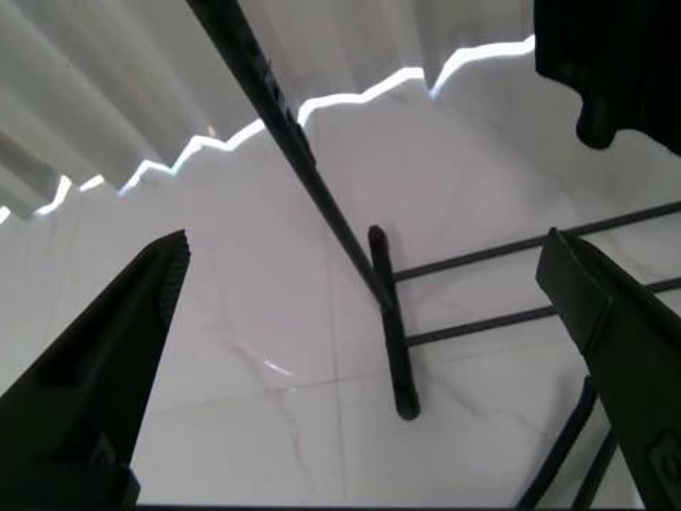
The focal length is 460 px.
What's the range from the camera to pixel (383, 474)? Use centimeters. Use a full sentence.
Measured from the camera, pixel (383, 474) is 77.6 cm away.
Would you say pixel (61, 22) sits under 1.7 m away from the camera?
yes
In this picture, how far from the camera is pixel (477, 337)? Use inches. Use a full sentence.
From the lens, pixel (477, 337) is about 33.3 in away.
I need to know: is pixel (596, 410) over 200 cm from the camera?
no
